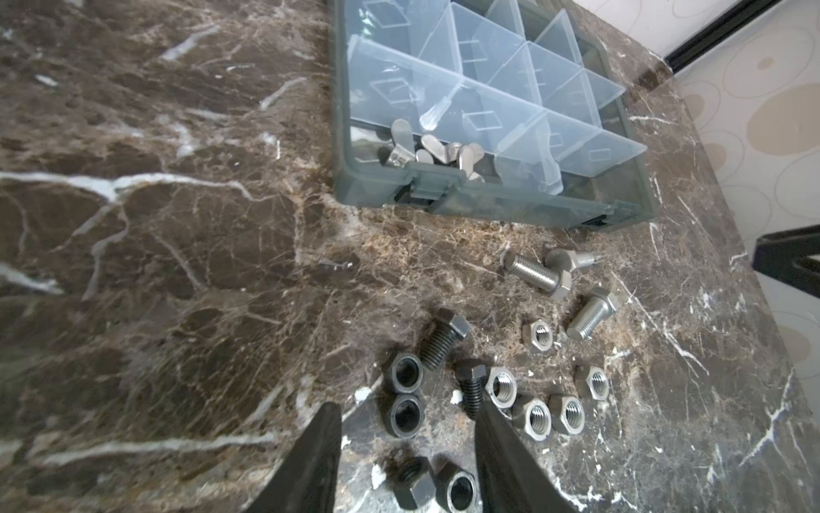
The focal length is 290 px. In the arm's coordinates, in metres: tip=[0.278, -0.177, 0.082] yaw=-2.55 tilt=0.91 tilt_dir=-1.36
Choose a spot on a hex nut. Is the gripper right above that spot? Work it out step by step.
Hex nut: pixel (414, 487)
Going straight down, the gripper lands at: (348, 399)
Offset right in the image ~ 0.030 m
Offset up in the image ~ -0.037 m
Image right, in the arm's axes = (cos(yaw), sin(yaw)) = (cos(-2.55), sin(-2.55)) = (-0.830, -0.558)
Image up, in the arm's axes = (-sin(yaw), cos(yaw)) = (0.558, -0.830)
Move = offset right * image right + offset up * image up = 0.030 * (-0.830, -0.558) + (-0.037) * (0.558, -0.830) = (-0.046, 0.014) m
New position = tip + move = (0.278, -0.177) + (-0.046, 0.014) = (0.232, -0.163) m
Distance to move = sqrt((-0.046)**2 + 0.014**2) = 0.048 m
Lined up (within 0.02 m)? 0.048 >= 0.02, so no
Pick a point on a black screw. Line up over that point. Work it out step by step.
Black screw: pixel (451, 330)
Going straight down, the gripper lands at: (348, 399)
Offset right in the image ~ 0.056 m
Offset up in the image ~ 0.036 m
Image right, in the arm's axes = (cos(yaw), sin(yaw)) = (cos(-2.55), sin(-2.55)) = (-0.830, -0.558)
Image up, in the arm's axes = (-sin(yaw), cos(yaw)) = (0.558, -0.830)
Move = offset right * image right + offset up * image up = 0.056 * (-0.830, -0.558) + 0.036 * (0.558, -0.830) = (-0.026, -0.061) m
New position = tip + move = (0.278, -0.177) + (-0.026, -0.061) = (0.252, -0.238) m
Distance to move = sqrt((-0.026)**2 + (-0.061)**2) = 0.066 m
Lined up before the move (within 0.02 m)? 0.066 >= 0.02, so no
